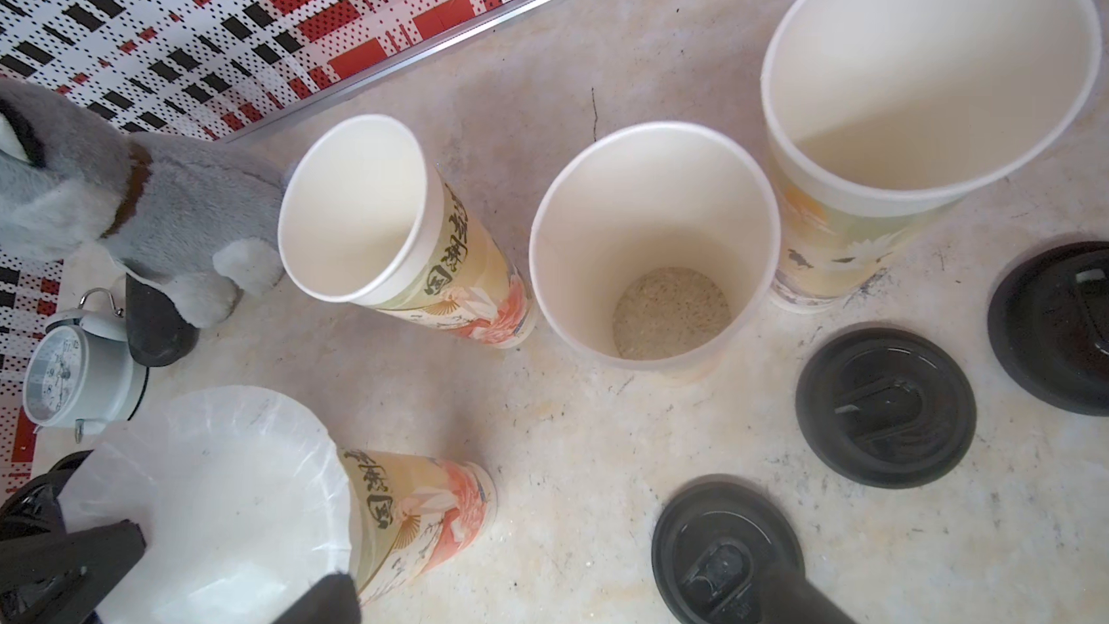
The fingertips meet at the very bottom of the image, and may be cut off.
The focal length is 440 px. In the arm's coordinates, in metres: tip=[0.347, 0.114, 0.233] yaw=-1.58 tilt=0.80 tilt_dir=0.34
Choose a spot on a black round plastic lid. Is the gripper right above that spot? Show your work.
Black round plastic lid: at (722, 532)
Where the gripper would land: (663, 531)
Offset right in the picture ~ 0.036 m
Offset up in the picture ~ 0.000 m
Picture right, in the arm's axes = (cos(yaw), sin(yaw)) = (cos(-1.58), sin(-1.58)) = (-0.009, -1.000)
Picture up, in the arm's axes = (-sin(yaw), cos(yaw)) = (1.000, -0.009)
Move = offset right * picture right + offset up * picture up = 0.036 * (-0.009, -1.000) + 0.000 * (1.000, -0.009) = (0.000, -0.036) m
Target = tip + move = (0.347, 0.114) + (0.000, -0.036) = (0.347, 0.078) m
Distance to move = sqrt(0.000**2 + (-0.036)**2) = 0.036 m
Lined up (within 0.02 m)? 0.036 >= 0.02, so no
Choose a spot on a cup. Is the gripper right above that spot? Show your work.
Cup: at (927, 75)
Where the gripper would land: (663, 531)
Offset right in the picture ~ 0.116 m
Offset up in the picture ~ 0.155 m
Picture right, in the arm's axes = (cos(yaw), sin(yaw)) = (cos(-1.58), sin(-1.58)) = (-0.009, -1.000)
Picture up, in the arm's axes = (-sin(yaw), cos(yaw)) = (1.000, -0.009)
Move = offset right * picture right + offset up * picture up = 0.116 * (-0.009, -1.000) + 0.155 * (1.000, -0.009) = (0.154, -0.117) m
Target = tip + move = (0.347, 0.114) + (0.154, -0.117) = (0.501, -0.003) m
Distance to move = sqrt(0.154**2 + (-0.117)**2) = 0.193 m
Lined up (within 0.02 m)? 0.193 >= 0.02, so no
